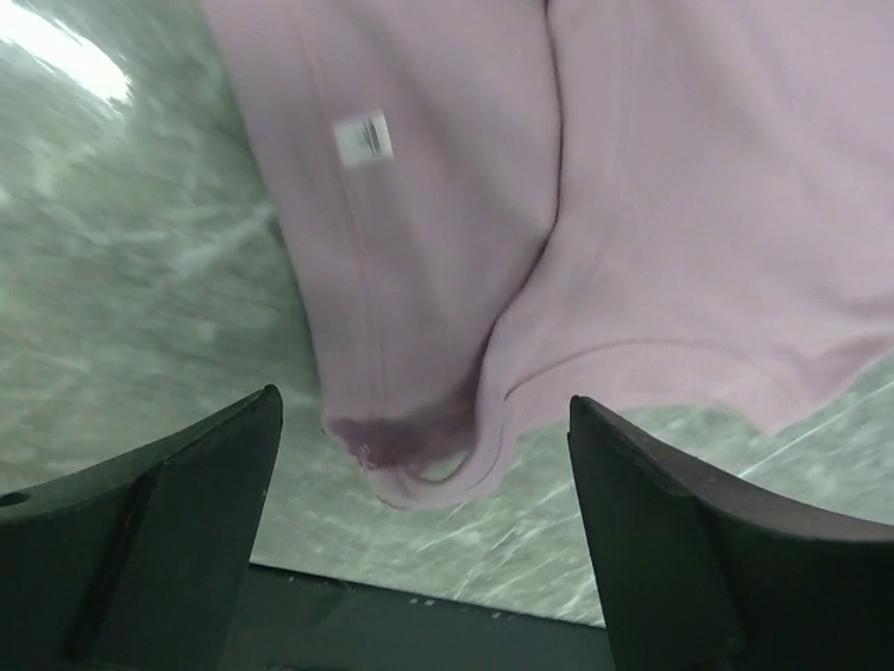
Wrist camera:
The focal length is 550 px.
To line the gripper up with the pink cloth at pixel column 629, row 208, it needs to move 7.1 centimeters right.
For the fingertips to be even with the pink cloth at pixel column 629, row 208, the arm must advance 7.9 centimeters.
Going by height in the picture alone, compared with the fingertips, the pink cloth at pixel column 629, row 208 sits higher.
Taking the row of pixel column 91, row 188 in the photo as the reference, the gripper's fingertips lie below it.
